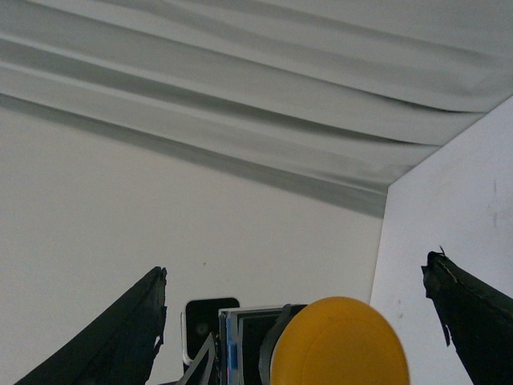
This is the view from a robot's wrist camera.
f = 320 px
Locate the yellow cap and estimate the distance from the camera (millimetres).
(340, 345), 74 mm

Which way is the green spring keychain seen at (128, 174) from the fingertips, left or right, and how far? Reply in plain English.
This photo doesn't show any green spring keychain.

